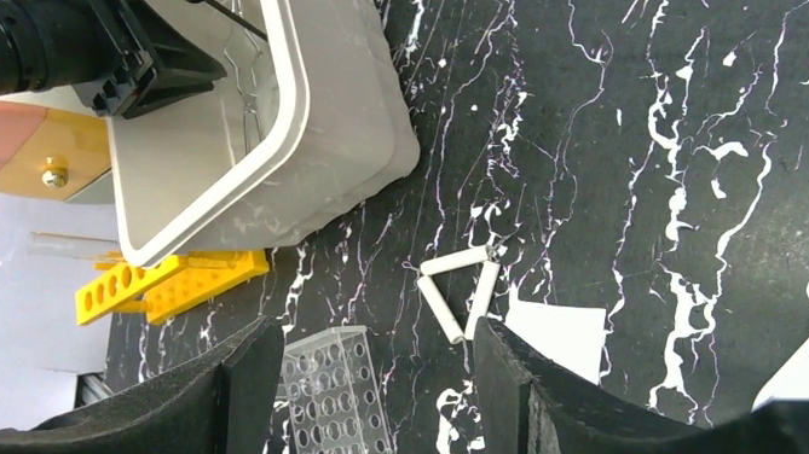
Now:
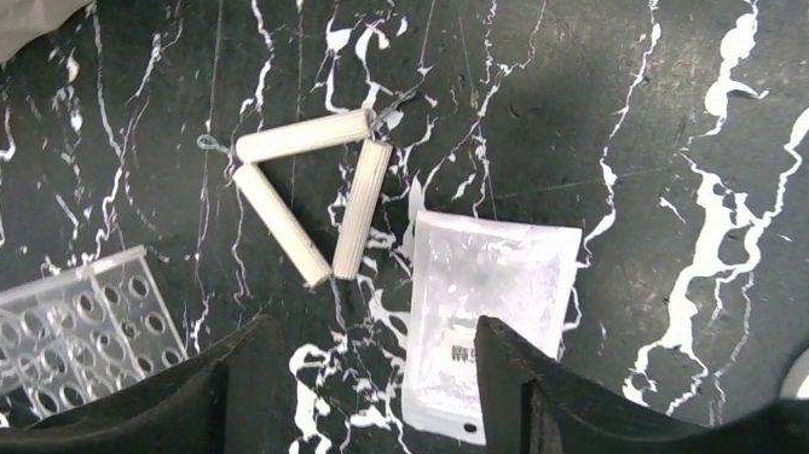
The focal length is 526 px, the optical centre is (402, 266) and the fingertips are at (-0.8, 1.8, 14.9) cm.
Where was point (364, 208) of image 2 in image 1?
[483, 298]
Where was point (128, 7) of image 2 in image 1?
[379, 202]
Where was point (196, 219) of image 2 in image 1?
[396, 310]
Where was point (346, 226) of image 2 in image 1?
[473, 308]
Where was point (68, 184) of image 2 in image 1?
[334, 291]
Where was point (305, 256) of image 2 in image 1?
[450, 327]
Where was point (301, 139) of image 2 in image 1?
[454, 261]
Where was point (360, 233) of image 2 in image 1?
[481, 313]
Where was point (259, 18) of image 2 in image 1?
[439, 204]
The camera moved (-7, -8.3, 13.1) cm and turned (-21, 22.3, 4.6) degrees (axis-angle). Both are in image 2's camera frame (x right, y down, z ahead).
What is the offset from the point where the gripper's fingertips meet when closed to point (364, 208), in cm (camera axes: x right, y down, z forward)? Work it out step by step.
Same point in image 1: (483, 298)
Lens distortion: small
Corrected for the turn = (483, 298) rotated by (21, -22.3, -4.6) degrees = (266, 98)
Shift in y = 98 - 208 = -110 px
Pixels from centre = 98 - 266 = -168 px
Depth = (focal length * move down - pixels from centre * move ahead) / shift = (526 * (-8.3) - (-168) * 13.1) / (-110) = (-4365.8 - (-2200.8)) / (-110) = -2165 / (-110) = 19.7 cm
Right of the camera = (x - centre x) * depth / focal length = (364 - 402) * 19.7 / 526 = -1.4 cm
Down from the camera = (y - centre y) * depth / focal length = (208 - 266) * 19.7 / 526 = -2.2 cm
Offset = (right, down, depth) - fingertips = (-1.4, -2.2, 19.7) - (-0.8, 1.8, 14.9) = (-0.6, -4.0, 4.8) cm
Between the fingers? no
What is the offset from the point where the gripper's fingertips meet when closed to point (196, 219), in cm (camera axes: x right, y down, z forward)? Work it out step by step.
Same point in image 1: (396, 310)
Lens distortion: small
Corrected for the turn = (396, 310) rotated by (21, -22.3, -4.6) degrees = (168, 115)
Shift in y = 115 - 219 = -104 px
Pixels from centre = 115 - 266 = -151 px
Depth = (focal length * move down - pixels from centre * move ahead) / shift = (526 * (-8.3) - (-151) * 13.1) / (-104) = (-4365.8 - (-1978.1)) / (-104) = -2387.7 / (-104) = 23.0 cm
Right of the camera = (x - centre x) * depth / focal length = (196 - 402) * 23.0 / 526 = -9.0 cm
Down from the camera = (y - centre y) * depth / focal length = (219 - 266) * 23.0 / 526 = -2.1 cm
Offset = (right, down, depth) - fingertips = (-9.0, -2.1, 23.0) - (-0.8, 1.8, 14.9) = (-8.2, -3.9, 8.1) cm
Between the fingers? no
